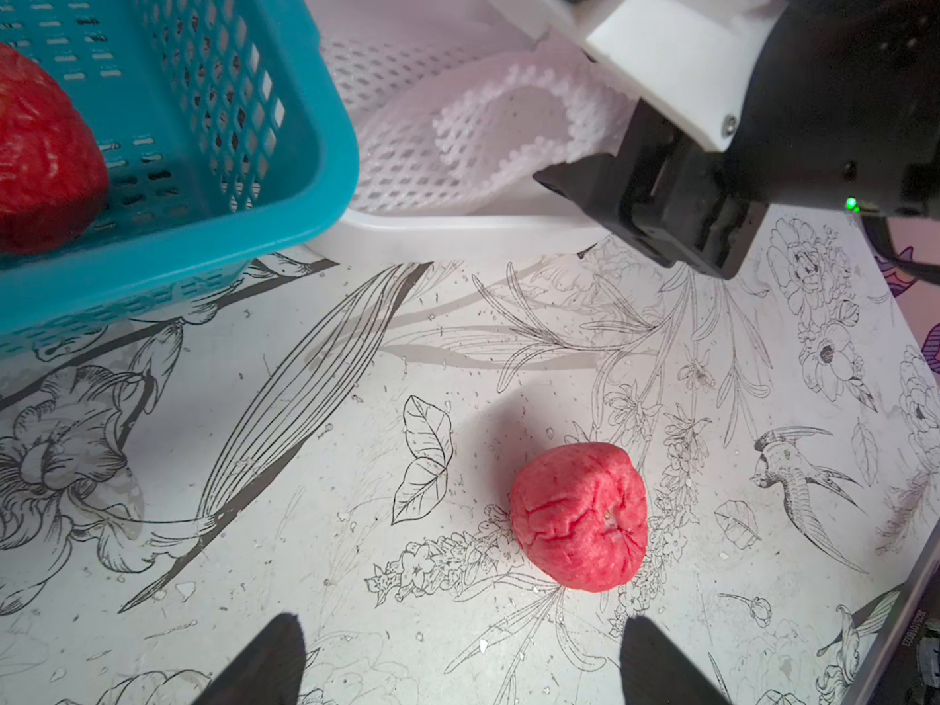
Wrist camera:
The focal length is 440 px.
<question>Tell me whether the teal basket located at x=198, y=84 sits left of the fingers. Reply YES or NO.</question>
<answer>YES</answer>
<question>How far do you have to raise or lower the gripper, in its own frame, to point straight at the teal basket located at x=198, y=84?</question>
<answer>up: 11.3 cm</answer>
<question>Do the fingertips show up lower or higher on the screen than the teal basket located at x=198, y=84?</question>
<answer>lower</answer>
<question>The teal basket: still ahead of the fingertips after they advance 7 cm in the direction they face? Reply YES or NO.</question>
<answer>YES</answer>
